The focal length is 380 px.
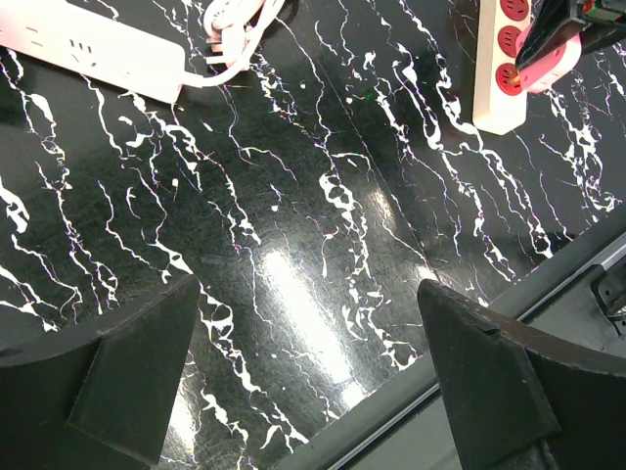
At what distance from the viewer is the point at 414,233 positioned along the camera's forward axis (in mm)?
388

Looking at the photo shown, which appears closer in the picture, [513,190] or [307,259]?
[307,259]

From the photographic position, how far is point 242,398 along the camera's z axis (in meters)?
0.328

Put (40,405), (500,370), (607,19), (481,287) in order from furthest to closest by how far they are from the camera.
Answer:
(481,287), (607,19), (500,370), (40,405)

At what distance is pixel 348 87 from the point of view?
387mm

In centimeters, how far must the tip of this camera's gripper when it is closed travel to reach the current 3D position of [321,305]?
21.0

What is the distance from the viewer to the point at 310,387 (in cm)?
34.4

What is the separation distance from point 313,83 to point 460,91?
16.9 cm

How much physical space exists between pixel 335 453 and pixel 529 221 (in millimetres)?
321

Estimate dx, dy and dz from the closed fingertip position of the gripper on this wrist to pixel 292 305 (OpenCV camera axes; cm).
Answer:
(-1.8, 4.2, 19.9)

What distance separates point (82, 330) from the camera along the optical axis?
9.0 centimetres

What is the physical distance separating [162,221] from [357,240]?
179 mm

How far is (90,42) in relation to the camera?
0.956 feet

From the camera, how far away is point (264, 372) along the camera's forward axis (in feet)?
1.100

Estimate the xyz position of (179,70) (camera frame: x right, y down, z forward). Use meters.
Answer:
(-0.111, -0.139, 0.313)

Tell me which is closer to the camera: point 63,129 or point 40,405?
point 40,405

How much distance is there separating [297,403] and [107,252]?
0.210 m

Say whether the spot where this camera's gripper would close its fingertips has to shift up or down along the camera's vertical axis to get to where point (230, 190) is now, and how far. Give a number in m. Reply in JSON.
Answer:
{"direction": "up", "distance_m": 0.063}

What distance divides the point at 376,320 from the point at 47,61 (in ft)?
1.191

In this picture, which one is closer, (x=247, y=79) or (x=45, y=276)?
(x=45, y=276)

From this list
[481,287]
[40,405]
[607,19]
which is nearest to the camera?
[40,405]

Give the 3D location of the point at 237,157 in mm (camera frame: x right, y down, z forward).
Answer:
(-71, -75, 350)

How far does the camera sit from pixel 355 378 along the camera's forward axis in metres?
0.356

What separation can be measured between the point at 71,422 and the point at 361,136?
1.162 ft

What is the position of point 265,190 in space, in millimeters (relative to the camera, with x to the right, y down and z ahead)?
(-45, -45, 354)

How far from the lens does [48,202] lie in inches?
12.07

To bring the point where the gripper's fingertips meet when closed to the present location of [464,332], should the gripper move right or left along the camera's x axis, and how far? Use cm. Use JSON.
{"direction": "right", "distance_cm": 4.4}
